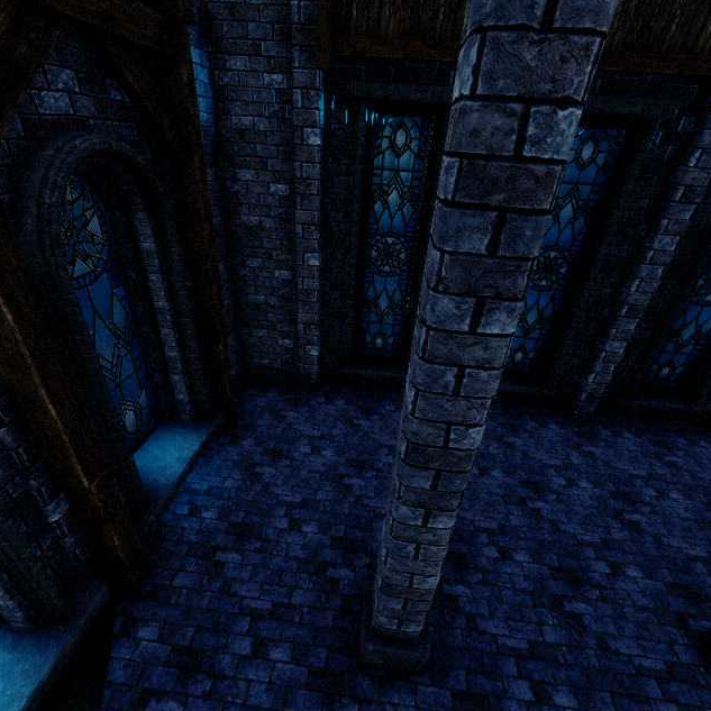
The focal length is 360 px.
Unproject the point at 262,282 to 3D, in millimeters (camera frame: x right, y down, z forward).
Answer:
(-1837, -1432, 7067)

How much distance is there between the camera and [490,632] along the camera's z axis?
4.19m

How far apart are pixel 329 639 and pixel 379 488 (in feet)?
7.26

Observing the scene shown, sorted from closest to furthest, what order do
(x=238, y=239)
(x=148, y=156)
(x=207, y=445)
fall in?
(x=148, y=156) → (x=207, y=445) → (x=238, y=239)

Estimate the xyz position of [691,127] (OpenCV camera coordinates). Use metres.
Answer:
(4.99, -3.39, 5.34)

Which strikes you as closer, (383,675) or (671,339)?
(383,675)

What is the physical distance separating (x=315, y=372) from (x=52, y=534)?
5.04 metres

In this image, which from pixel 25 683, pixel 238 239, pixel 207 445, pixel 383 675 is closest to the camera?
pixel 25 683

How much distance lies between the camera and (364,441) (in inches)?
267

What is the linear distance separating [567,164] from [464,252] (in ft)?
19.1

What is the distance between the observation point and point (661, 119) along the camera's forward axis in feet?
17.3

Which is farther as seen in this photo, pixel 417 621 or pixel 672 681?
pixel 672 681

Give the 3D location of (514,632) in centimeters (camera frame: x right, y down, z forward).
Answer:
(187, 325, 420)

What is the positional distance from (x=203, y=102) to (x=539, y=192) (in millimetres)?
5806

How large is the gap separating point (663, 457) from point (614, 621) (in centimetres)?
395

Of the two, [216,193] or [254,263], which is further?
[254,263]

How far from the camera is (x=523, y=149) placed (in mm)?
1488

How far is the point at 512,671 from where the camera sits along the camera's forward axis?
3.89m

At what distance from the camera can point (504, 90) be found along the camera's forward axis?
1.40 m

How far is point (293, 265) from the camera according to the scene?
269 inches

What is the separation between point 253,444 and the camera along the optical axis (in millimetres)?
6553

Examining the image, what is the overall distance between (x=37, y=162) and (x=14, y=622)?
4088 millimetres

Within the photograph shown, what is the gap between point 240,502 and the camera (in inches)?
216
